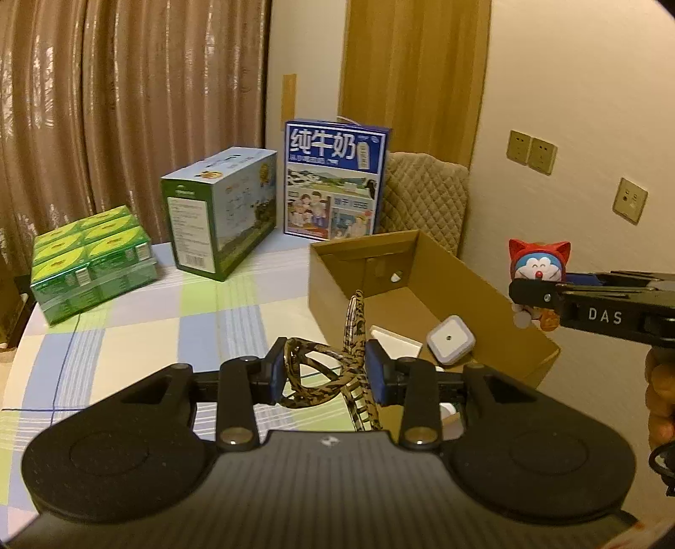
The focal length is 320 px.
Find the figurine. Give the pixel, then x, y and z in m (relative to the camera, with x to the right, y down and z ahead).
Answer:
[538,266], at (0.148, -0.001, 0.187)

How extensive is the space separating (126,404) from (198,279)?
57.5cm

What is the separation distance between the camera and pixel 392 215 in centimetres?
83.8

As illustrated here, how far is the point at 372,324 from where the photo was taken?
529 millimetres

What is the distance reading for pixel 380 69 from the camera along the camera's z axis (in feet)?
2.197

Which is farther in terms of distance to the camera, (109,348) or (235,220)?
(235,220)

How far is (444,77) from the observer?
743 millimetres

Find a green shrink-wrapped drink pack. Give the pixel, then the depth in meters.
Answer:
(91, 264), 0.451 meters

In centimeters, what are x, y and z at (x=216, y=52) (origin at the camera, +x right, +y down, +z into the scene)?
(-50.2, -95.3, 109.8)

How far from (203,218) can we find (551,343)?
57.6 cm

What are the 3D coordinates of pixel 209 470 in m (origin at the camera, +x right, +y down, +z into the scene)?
(-0.023, 0.039, 0.048)

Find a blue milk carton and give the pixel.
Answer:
(336, 178)

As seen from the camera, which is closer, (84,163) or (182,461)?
(182,461)

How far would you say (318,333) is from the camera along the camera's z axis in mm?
504

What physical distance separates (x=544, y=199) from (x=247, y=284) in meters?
0.806

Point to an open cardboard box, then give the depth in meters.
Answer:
(363, 254), 0.526 meters

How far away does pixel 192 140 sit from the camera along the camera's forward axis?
1295 millimetres

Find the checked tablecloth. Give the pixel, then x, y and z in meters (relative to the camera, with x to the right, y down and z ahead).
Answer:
[139, 330], at (-0.323, 0.106, 0.461)

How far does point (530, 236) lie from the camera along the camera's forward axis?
0.796m

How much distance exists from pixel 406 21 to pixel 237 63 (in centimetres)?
92.6

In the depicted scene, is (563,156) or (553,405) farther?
(563,156)

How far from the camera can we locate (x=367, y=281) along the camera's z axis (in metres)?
0.566
